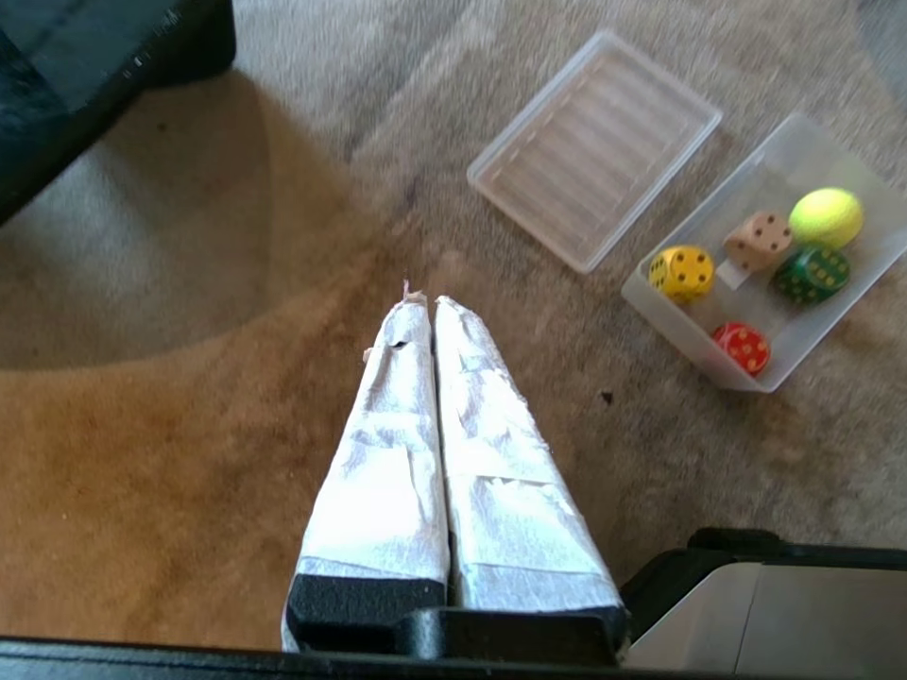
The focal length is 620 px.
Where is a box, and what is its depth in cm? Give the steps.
Position in the image: (890, 236)
Opposite edges: (681, 353), (862, 160)
Size in pixels = sqrt((862 - 681)^2 + (353 - 160)^2) = 265 px
Physical size ≈ 27.8 cm
Depth = focal length * physical size / size in pixels = 620 * 27.8 / 265 = 65.0 cm
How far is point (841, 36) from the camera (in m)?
0.77
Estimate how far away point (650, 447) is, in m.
0.67
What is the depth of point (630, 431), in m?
0.67
